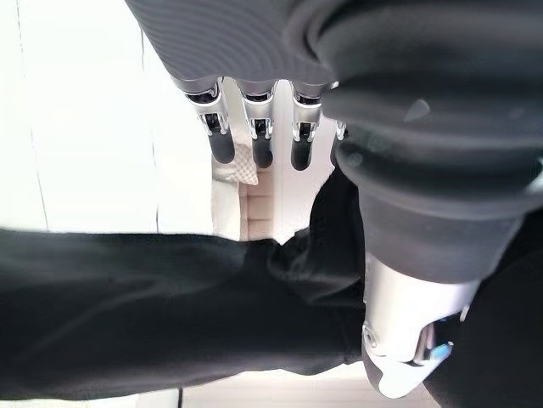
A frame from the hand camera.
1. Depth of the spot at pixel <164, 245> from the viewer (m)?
Close to 0.16 metres.
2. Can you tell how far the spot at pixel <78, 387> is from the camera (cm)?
Maybe 14 centimetres.
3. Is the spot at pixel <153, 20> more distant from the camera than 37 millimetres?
yes
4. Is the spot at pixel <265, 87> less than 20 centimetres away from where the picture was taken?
yes
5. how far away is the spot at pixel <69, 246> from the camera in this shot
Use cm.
It's roughly 17 centimetres from the lens.
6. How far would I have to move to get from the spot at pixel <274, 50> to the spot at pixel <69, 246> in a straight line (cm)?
17 centimetres
